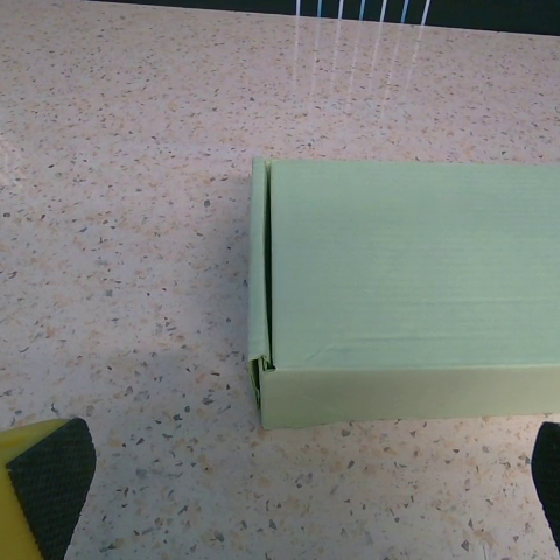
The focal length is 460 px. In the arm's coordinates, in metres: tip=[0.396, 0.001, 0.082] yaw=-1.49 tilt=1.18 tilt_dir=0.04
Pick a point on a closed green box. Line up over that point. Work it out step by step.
Closed green box: at (446, 292)
Where the gripper would land: (294, 525)
Offset right in the image ≈ 0.050 m
Offset up in the image ≈ 0.067 m
Image right, in the arm's axes = (cos(yaw), sin(yaw)) = (cos(-1.49), sin(-1.49)) = (0.081, -0.997)
Image up, in the arm's axes = (-sin(yaw), cos(yaw)) = (0.997, 0.081)
Move = offset right × image right + offset up × image up = 0.050 × (0.081, -0.997) + 0.067 × (0.997, 0.081) = (0.071, -0.044) m
Goal = tip + move = (0.396, 0.001) + (0.071, -0.044) = (0.467, -0.043) m
Distance to move = √(0.071² + (-0.044)²) = 0.084 m
Lined up before moving (within 0.02 m)? 0.084 ≥ 0.02, so no
